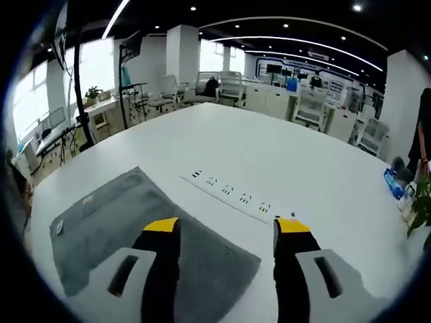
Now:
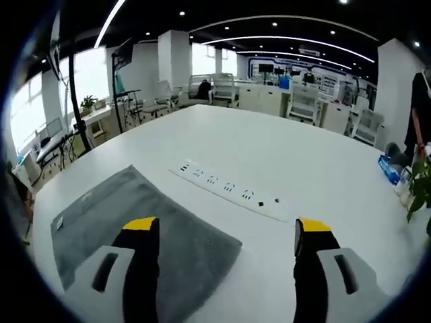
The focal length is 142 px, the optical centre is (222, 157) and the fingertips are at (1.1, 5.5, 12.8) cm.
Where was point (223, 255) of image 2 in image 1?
[241, 271]
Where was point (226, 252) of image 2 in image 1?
[245, 268]
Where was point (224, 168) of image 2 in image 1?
[232, 174]
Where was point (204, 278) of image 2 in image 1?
[221, 293]
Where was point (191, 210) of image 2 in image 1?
[206, 224]
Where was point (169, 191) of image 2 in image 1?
[181, 200]
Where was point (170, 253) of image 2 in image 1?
[185, 269]
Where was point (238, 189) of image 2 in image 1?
[255, 201]
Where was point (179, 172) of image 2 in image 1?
[191, 179]
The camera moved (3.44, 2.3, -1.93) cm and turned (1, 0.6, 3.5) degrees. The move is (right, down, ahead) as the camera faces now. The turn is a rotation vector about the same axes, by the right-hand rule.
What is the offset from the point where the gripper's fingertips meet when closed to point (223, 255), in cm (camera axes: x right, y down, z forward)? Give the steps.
Match in image 1: (241, 271)
Lens distortion: too large to triangulate
Estimated depth ≈ 17.1 cm
Right of the camera ≈ 0.1 cm
Down from the camera ≈ 14.4 cm
From the fingertips = (right, down, depth) - fingertips = (0.1, 14.4, 17.1) - (1.1, 5.5, 12.8) = (-1.0, 8.9, 4.3) cm
Would closing now pinch that exact spot? no
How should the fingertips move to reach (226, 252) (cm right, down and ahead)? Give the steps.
Match in image 1: (245, 268)
Lens distortion: too large to triangulate
Estimated depth ≈ 17.6 cm
Right of the camera ≈ 0.6 cm
Down from the camera ≈ 14.0 cm
From the fingertips = (right, down, depth) - fingertips = (0.6, 14.0, 17.6) - (1.1, 5.5, 12.8) = (-0.5, 8.5, 4.8) cm
Would closing now pinch that exact spot? no
